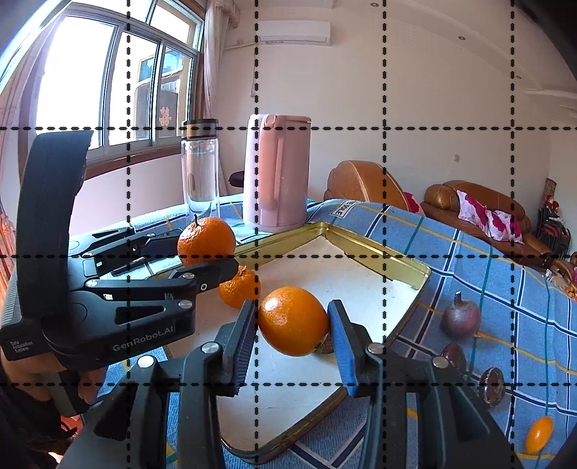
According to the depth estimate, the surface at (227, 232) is sixteen centimetres from the camera.
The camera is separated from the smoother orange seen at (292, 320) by ten centimetres.
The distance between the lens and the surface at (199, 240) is fifteen centimetres.
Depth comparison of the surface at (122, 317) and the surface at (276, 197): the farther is the surface at (276, 197).
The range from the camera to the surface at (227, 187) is two hundred thirty-eight centimetres.
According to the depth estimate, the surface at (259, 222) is forty-three centimetres from the camera.
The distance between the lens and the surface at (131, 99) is one hundred four centimetres.
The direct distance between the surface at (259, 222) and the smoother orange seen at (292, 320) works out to thirty-four centimetres.
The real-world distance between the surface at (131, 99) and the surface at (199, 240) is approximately one hundred eighty-two centimetres.
